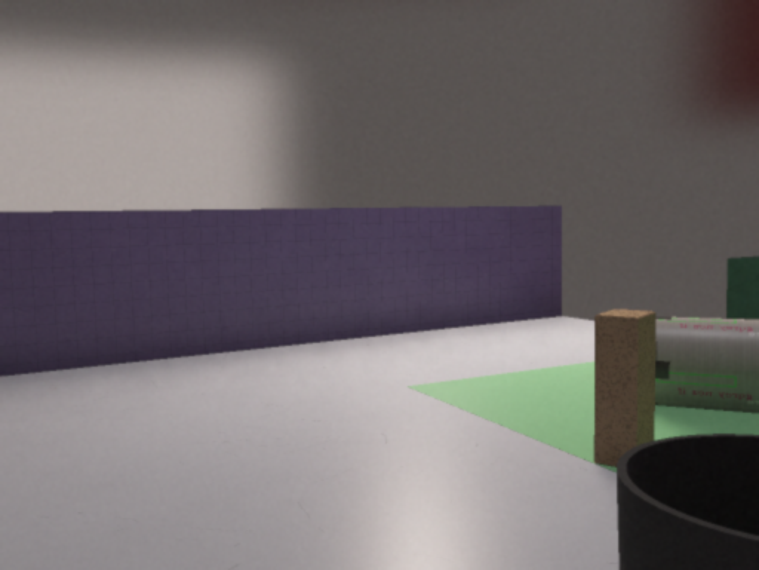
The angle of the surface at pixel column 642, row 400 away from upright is 0 deg.
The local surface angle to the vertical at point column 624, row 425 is 0 deg.
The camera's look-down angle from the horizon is 5 deg.
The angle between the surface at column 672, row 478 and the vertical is 2 deg.
